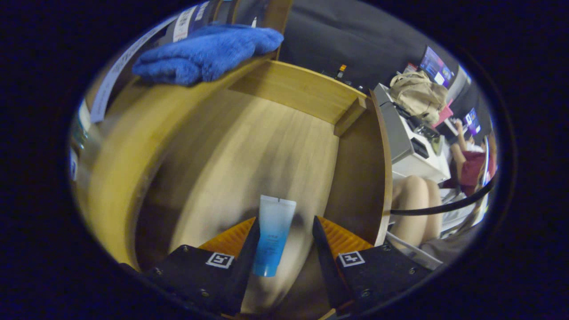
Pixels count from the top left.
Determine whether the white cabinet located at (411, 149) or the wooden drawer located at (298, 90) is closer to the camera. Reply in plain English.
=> It's the wooden drawer.
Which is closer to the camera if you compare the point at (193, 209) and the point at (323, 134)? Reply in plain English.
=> That would be the point at (193, 209).
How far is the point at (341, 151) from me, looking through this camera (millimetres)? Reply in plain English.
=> Around 251 mm.
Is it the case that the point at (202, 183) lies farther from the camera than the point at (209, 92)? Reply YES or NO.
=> YES
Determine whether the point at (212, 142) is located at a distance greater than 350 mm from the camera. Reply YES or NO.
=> NO
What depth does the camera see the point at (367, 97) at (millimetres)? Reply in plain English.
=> Close to 202 mm.
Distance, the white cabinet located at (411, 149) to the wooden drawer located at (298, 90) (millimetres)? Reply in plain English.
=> Roughly 366 mm in a straight line.
